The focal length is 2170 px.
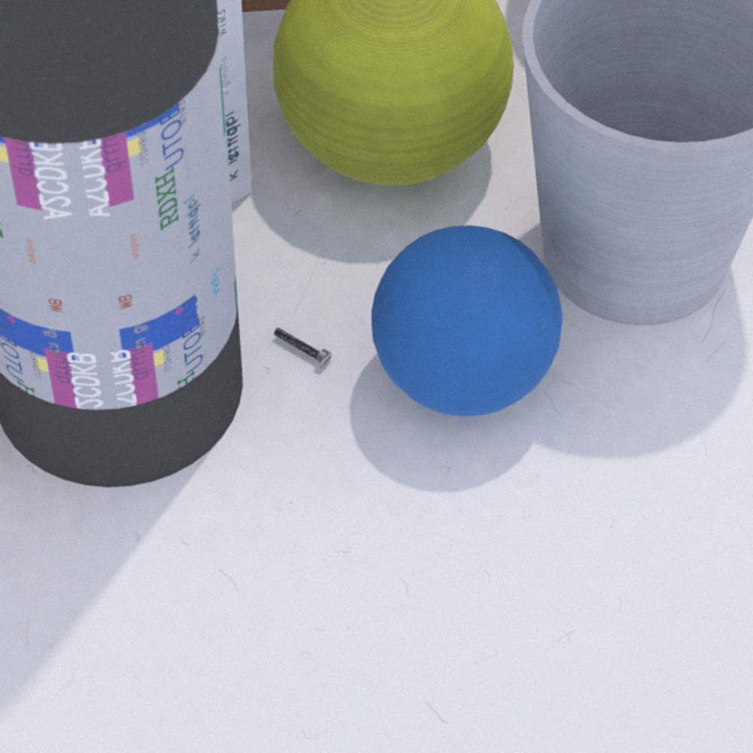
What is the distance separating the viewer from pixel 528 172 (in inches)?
28.19

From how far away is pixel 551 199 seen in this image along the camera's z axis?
64.9cm

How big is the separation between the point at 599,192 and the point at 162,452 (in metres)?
0.148

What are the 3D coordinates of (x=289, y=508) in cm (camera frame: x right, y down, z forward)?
(-2.6, 3.9, 63.7)

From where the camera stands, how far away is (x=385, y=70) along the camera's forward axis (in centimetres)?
65.8

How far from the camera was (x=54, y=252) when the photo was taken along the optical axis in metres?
0.553

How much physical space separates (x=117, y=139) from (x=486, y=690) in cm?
18.9

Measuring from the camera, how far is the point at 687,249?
64.1cm

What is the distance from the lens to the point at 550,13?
638mm

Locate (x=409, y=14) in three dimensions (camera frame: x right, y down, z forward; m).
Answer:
(0.010, -0.110, 0.660)

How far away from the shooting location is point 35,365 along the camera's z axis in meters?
0.598

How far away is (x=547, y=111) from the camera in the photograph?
61.3cm

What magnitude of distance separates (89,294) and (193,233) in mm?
32

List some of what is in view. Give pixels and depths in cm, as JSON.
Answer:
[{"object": "ball", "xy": [466, 320], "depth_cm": 61.5}]

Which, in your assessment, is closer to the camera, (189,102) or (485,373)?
(189,102)

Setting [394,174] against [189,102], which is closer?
[189,102]

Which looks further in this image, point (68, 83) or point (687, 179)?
point (687, 179)

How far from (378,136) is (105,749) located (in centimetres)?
20.5
